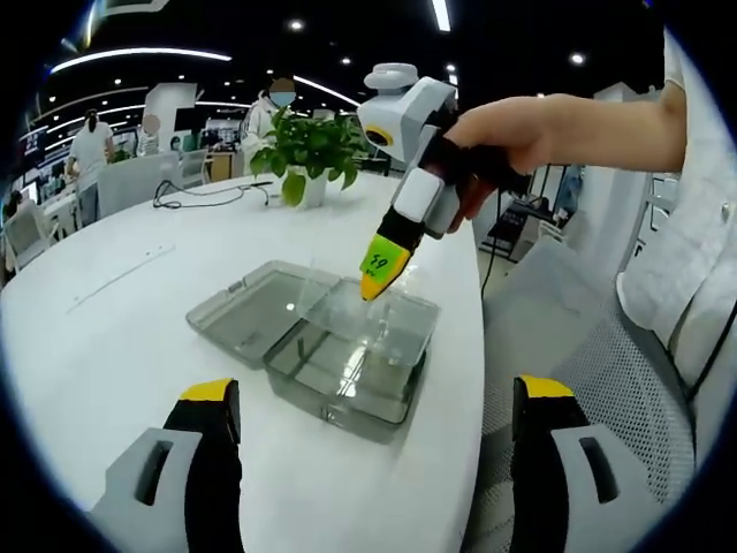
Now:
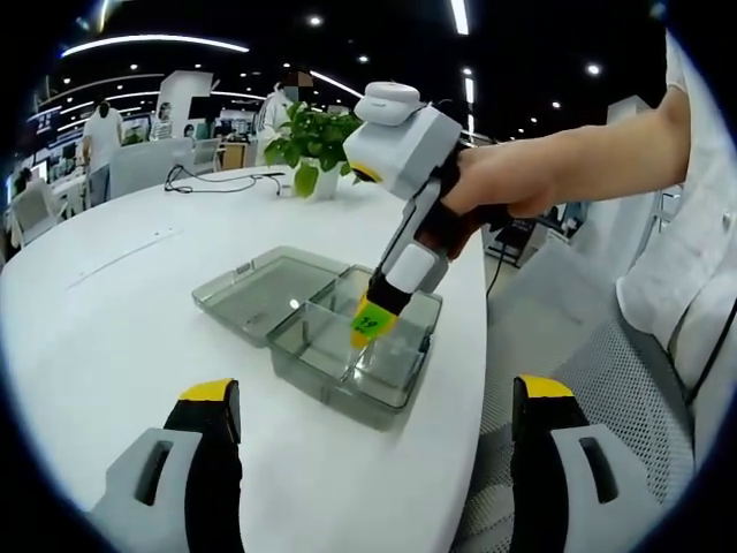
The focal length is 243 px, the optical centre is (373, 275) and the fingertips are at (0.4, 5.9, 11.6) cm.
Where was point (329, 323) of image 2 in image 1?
[324, 338]
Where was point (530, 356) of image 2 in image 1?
[528, 357]
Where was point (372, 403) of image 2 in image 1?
[372, 420]
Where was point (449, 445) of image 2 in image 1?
[451, 453]
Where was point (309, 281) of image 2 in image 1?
[301, 296]
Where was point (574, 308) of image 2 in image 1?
[571, 304]
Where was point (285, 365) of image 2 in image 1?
[282, 386]
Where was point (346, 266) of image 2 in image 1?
[337, 278]
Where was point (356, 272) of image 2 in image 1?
[348, 284]
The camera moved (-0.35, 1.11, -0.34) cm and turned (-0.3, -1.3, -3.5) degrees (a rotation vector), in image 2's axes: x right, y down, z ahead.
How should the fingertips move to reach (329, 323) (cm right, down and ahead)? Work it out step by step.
In image 1: (324, 338)
Lens distortion: too large to triangulate
Depth ≈ 21.0 cm
Right of the camera ≈ -3.9 cm
Down from the camera ≈ 4.3 cm
From the fingertips = (right, down, depth) - fingertips = (-3.9, 4.3, 21.0) - (0.4, 5.9, 11.6) = (-4.3, -1.6, 9.4) cm
Would closing now pinch that exact spot? no
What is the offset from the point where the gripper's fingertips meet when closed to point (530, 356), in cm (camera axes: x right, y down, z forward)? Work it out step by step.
In image 1: (528, 357)
Lens distortion: too large to triangulate
Depth ≈ 22.6 cm
Right of the camera ≈ 18.0 cm
Down from the camera ≈ 9.4 cm
From the fingertips = (right, down, depth) - fingertips = (18.0, 9.4, 22.6) - (0.4, 5.9, 11.6) = (17.6, 3.5, 11.0) cm
Would closing now pinch that exact spot? no
